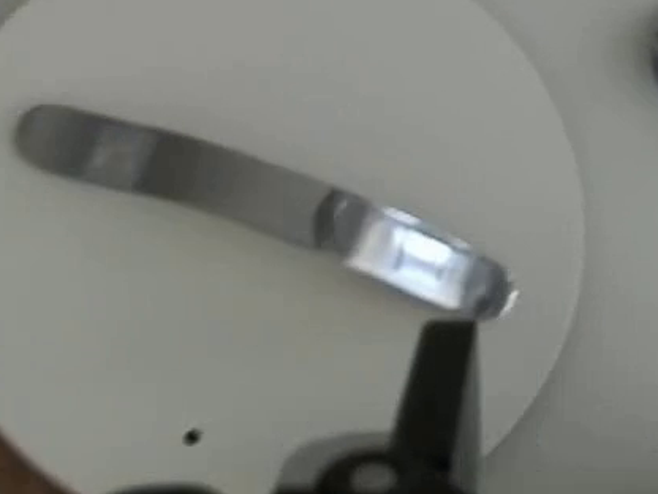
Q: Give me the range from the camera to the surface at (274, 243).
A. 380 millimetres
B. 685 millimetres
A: A. 380 millimetres
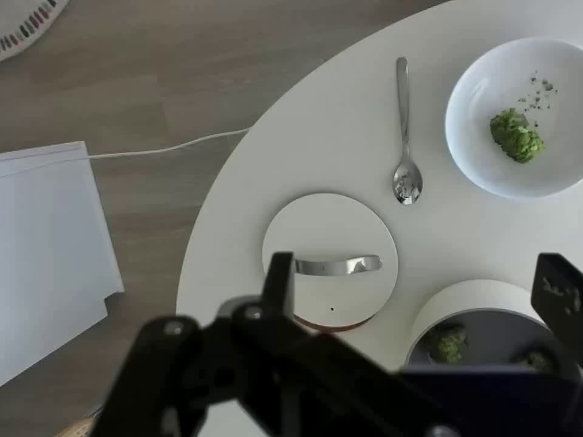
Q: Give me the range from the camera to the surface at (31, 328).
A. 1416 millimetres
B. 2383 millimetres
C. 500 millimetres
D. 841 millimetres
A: A. 1416 millimetres
